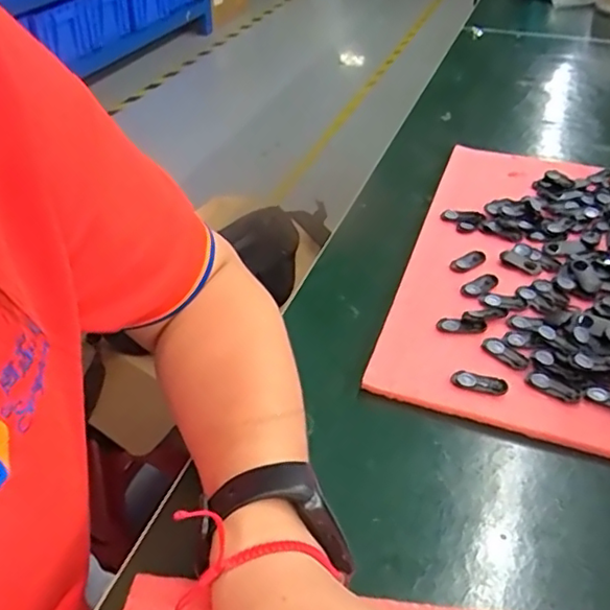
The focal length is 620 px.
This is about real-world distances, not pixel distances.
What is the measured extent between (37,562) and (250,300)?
0.529 feet

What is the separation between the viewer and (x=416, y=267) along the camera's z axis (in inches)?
17.92

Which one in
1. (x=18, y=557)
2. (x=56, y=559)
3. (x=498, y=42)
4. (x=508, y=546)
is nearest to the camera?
(x=18, y=557)

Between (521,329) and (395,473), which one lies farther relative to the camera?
(521,329)

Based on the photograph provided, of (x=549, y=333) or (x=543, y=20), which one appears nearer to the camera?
(x=549, y=333)

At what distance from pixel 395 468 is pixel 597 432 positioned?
112mm

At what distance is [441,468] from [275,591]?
16.1 cm

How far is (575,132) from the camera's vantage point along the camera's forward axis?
66.6cm

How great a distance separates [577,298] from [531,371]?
3.29 inches

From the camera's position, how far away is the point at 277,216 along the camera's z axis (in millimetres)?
813

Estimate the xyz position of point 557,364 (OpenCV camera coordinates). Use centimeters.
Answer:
(15.0, 3.5, 37.2)

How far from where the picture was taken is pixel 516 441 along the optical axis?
34.7 centimetres

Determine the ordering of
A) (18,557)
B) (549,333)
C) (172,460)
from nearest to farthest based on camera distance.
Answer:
1. (18,557)
2. (549,333)
3. (172,460)

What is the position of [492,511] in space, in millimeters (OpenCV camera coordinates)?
(93, 102, 311)

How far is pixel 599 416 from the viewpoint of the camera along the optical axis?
0.348 metres

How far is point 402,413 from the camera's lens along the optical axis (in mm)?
367

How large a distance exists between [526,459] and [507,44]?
2.499 feet

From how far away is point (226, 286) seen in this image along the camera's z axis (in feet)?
1.143

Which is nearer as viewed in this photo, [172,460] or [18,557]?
[18,557]

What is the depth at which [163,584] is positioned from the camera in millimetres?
275

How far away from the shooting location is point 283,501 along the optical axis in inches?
9.01

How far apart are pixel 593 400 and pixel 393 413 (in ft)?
0.371

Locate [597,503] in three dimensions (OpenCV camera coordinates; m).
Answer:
(0.147, 0.099, 0.315)
